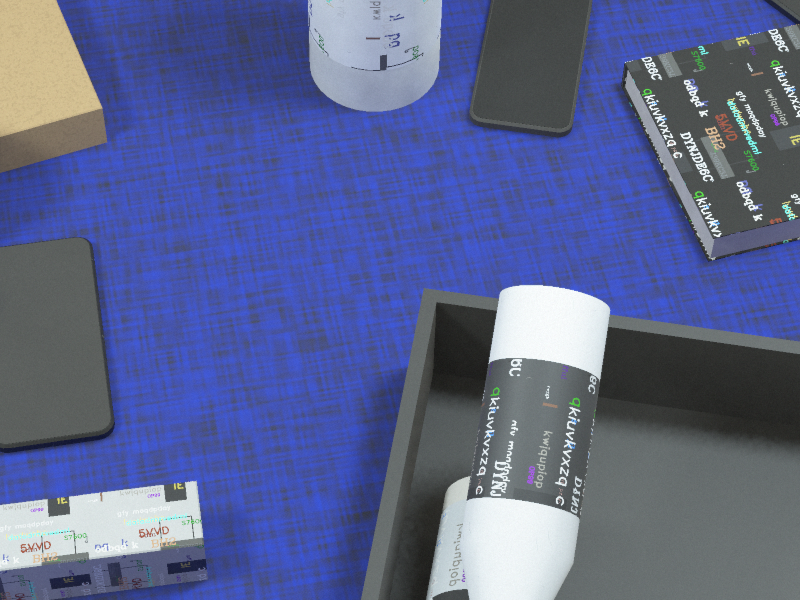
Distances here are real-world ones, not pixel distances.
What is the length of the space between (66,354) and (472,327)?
0.25 meters

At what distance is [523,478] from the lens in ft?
3.59

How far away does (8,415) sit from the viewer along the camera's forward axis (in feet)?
4.17

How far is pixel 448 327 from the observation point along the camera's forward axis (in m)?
1.26

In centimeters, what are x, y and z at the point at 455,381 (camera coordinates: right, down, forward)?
(3.4, 4.9, 129.6)

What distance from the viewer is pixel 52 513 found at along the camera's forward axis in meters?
1.19

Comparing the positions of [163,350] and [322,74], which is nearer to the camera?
[163,350]

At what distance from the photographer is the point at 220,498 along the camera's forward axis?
4.095 feet

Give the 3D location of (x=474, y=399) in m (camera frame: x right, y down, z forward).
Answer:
(0.045, 0.060, 1.289)

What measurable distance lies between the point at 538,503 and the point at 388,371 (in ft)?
0.77

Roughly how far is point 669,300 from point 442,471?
193 mm

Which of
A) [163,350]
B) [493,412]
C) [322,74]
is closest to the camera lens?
[493,412]

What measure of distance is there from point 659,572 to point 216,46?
1.614ft

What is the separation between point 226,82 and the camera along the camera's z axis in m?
1.44

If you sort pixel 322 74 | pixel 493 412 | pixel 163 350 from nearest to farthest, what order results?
1. pixel 493 412
2. pixel 163 350
3. pixel 322 74

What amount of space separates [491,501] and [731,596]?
19.2 centimetres

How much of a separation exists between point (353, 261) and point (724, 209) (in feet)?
0.78

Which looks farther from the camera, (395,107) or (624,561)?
(395,107)

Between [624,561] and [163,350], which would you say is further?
[163,350]

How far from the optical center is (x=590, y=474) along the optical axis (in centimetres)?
125.8

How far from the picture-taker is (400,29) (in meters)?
1.37

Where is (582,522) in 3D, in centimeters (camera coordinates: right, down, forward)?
(10.6, 12.9, 123.9)

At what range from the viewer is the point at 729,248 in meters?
1.36
